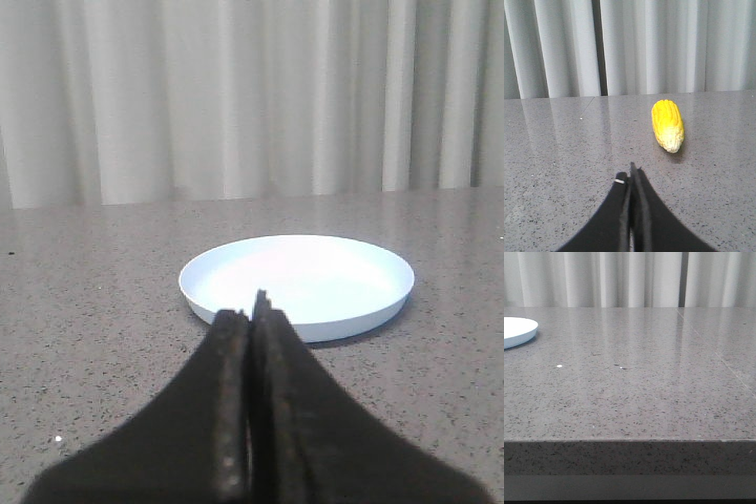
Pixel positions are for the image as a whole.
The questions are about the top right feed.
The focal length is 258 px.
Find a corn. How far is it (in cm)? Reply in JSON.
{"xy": [667, 125], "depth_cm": 37.7}
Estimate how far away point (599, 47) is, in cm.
73.1
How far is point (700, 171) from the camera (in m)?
0.331
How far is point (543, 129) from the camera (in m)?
0.517
